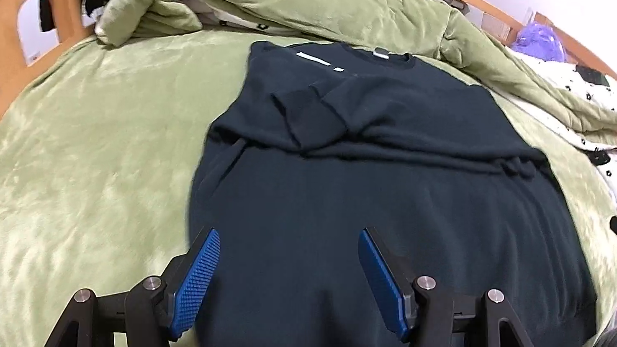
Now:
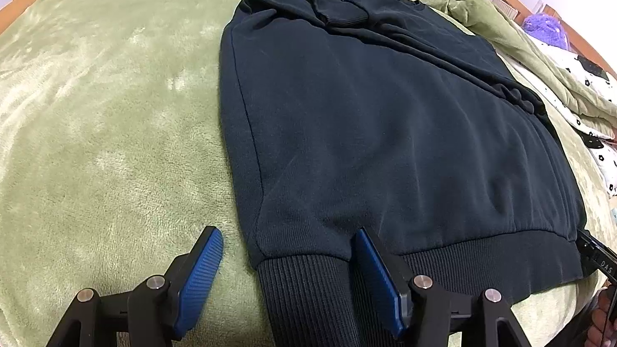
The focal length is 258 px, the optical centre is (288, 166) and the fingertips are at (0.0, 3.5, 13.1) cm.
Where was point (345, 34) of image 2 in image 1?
[324, 157]
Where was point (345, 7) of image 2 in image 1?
[321, 119]
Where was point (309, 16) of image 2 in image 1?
[282, 142]
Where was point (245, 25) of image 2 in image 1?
[212, 178]
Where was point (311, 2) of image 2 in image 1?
[284, 116]
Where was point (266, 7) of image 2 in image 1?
[235, 138]
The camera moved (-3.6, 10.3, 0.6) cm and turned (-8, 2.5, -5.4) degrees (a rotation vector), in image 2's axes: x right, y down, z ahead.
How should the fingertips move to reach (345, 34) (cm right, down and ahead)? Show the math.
Match in image 1: (324, 157)
Lens distortion: too large to triangulate
Estimated depth ~ 25.4 cm
Right of the camera ~ 6.3 cm
Down from the camera ~ -14.5 cm
Offset = (right, down, depth) - fingertips = (6.3, -14.5, 25.4) - (0.0, 3.5, 13.1) = (6.3, -18.0, 12.3) cm
Between the fingers? no
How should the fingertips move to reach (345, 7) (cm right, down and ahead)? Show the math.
Match in image 1: (321, 119)
Lens distortion: too large to triangulate
Estimated depth ~ 25.9 cm
Right of the camera ~ 6.8 cm
Down from the camera ~ -18.9 cm
Offset = (right, down, depth) - fingertips = (6.8, -18.9, 25.9) - (0.0, 3.5, 13.1) = (6.8, -22.4, 12.8) cm
Between the fingers? no
